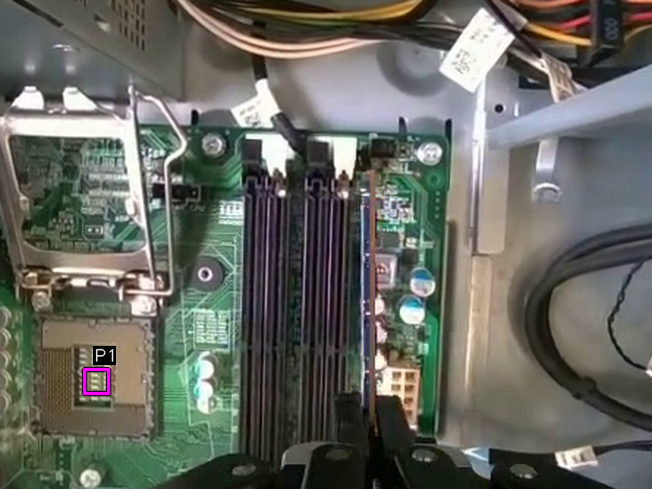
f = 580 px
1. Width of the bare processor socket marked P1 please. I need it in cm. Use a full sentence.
For the bare processor socket marked P1, the width is 4.0 centimetres.
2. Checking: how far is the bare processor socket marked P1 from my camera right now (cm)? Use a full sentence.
The depth of the bare processor socket marked P1 is 19.9 centimetres.
